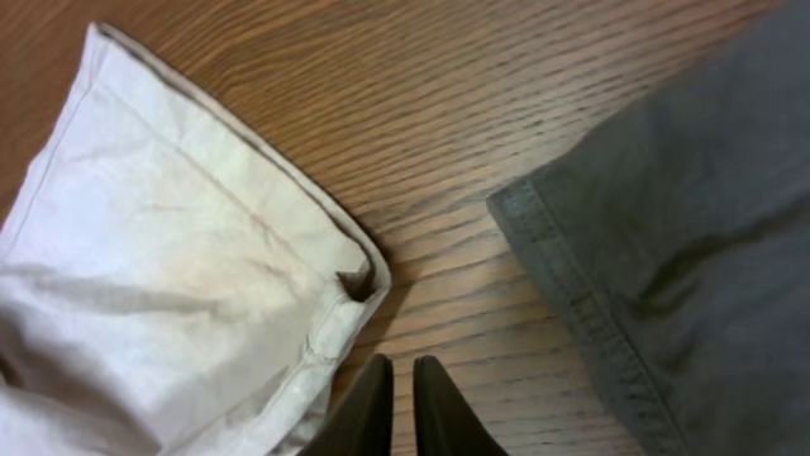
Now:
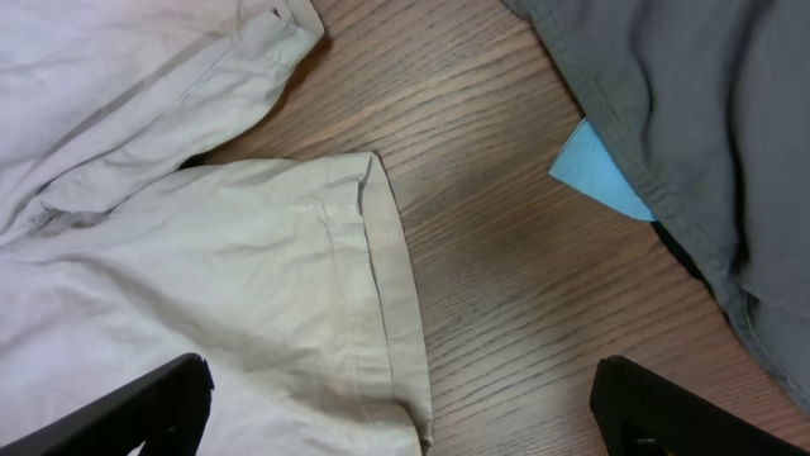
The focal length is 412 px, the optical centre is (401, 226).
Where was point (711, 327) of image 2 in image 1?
out of view
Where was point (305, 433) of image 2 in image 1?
out of view
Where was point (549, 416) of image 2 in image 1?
out of view
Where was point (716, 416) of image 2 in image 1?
on the gripper
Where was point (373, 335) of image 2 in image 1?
out of view
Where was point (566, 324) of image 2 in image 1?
out of view
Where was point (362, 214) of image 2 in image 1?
out of view
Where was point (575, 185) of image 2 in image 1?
out of view
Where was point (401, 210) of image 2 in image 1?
out of view
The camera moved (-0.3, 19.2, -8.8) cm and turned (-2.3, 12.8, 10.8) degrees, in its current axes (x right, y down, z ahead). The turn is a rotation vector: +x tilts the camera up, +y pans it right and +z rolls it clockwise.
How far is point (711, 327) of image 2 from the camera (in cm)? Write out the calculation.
Match in image 1: out of view, so can't triangulate
Depth ≈ 27.9 cm
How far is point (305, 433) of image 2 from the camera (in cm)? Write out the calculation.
Match in image 1: out of view, so can't triangulate
Depth ≈ 33.8 cm
